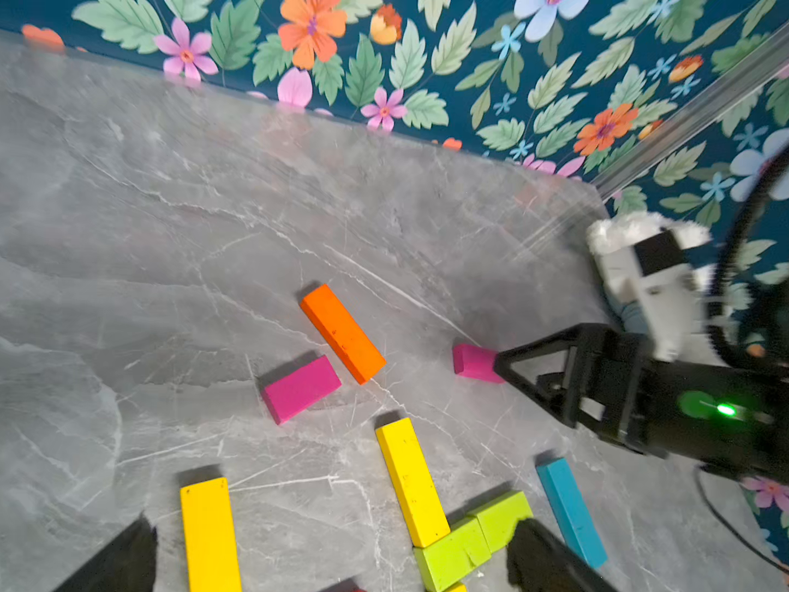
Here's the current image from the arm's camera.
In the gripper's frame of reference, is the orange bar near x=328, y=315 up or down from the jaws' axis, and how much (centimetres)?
down: 5.0
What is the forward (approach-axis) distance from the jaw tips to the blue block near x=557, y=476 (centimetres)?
19.5
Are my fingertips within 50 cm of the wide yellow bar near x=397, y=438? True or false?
True.
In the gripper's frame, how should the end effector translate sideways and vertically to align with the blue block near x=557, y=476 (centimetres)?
right: 21.0 and down: 19.3
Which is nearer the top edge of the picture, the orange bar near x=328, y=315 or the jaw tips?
The orange bar near x=328, y=315.
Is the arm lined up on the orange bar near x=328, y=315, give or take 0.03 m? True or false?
False.
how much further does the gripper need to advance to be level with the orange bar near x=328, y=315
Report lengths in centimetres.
23.7
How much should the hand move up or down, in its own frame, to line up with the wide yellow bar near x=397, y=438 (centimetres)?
down: 12.8
